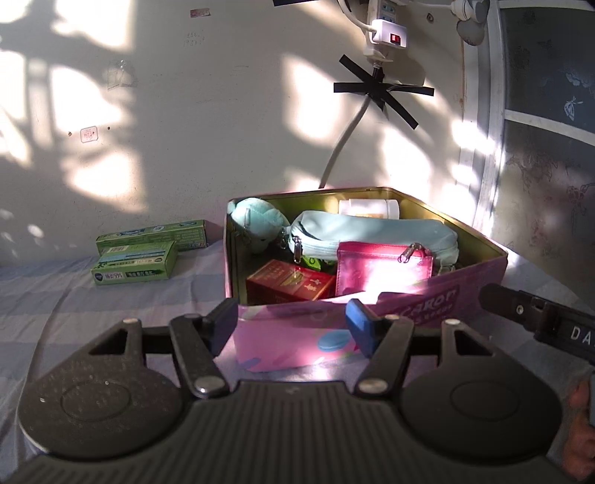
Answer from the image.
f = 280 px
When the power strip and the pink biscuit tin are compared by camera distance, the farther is the power strip.
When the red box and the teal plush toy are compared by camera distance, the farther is the teal plush toy.
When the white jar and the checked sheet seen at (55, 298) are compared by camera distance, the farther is the white jar.
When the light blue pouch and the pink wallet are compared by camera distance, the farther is the light blue pouch.
